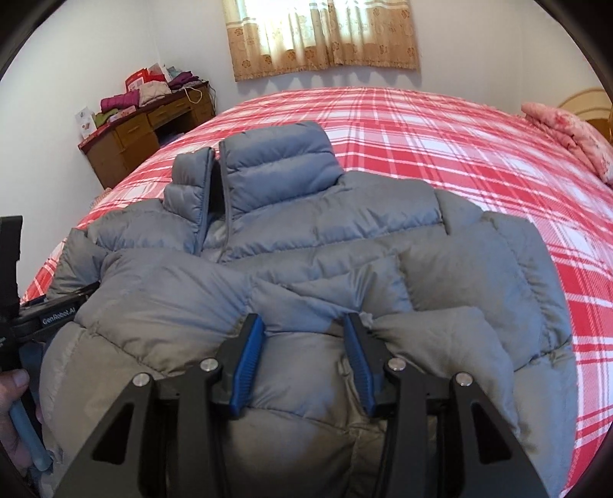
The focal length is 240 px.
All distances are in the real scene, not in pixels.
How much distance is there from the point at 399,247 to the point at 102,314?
0.635 feet

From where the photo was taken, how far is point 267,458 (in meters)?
0.063

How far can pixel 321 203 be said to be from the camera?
0.169 meters

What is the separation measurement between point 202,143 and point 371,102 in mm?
447

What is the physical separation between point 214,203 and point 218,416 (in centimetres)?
17.4

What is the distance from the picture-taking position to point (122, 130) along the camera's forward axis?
1.006m

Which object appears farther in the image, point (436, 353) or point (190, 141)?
point (190, 141)

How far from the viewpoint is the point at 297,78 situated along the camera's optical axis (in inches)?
59.01

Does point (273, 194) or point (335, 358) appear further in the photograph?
point (273, 194)

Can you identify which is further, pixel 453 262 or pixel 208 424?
pixel 453 262

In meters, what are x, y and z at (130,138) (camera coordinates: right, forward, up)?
(-1.099, 1.080, 0.805)

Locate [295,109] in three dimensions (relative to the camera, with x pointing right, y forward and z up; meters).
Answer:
(-0.007, 0.545, 0.414)

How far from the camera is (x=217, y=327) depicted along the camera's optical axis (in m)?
0.113

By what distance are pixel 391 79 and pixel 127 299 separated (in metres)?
2.031

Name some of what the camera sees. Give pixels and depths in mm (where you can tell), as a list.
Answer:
- grey puffer jacket [306,249]: 141 mm
- tan curtain [322,34]
- red plaid bed [459,153]: 259 mm

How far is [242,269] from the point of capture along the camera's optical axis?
13.7 cm

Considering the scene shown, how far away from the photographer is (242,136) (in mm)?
177

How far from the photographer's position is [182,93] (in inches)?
54.26
